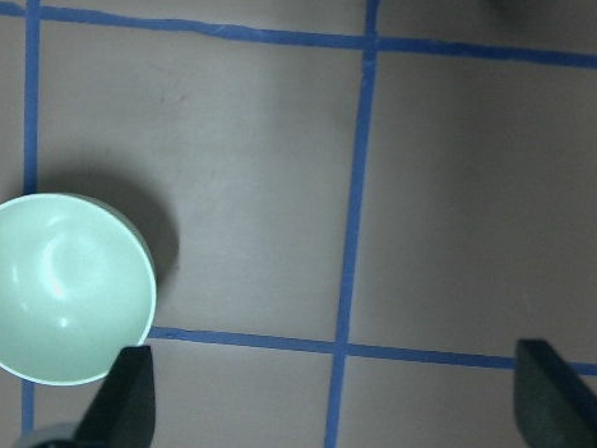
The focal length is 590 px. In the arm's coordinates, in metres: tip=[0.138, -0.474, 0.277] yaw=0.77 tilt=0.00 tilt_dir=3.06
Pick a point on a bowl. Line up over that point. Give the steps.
Bowl: pixel (55, 278)
Going straight down, the gripper lands at: (304, 178)
Error right in the image: about -0.190 m
Error up in the image: about -0.071 m
Image right, in the arm's axes = (cos(yaw), sin(yaw)) = (cos(0.77), sin(0.77)) = (0.718, 0.696)
Image up, in the arm's axes = (-sin(yaw), cos(yaw)) = (-0.696, 0.718)
Move = error right * image right + error up * image up = -0.190 * (0.718, 0.696) + (-0.071) * (-0.696, 0.718) = (-0.087, -0.183) m
Target = tip + move = (0.138, -0.474) + (-0.087, -0.183) = (0.051, -0.657) m
Length of the move = sqrt((-0.087)^2 + (-0.183)^2) = 0.203 m
Lined up already (within 0.02 m)? 0.203 >= 0.02, so no
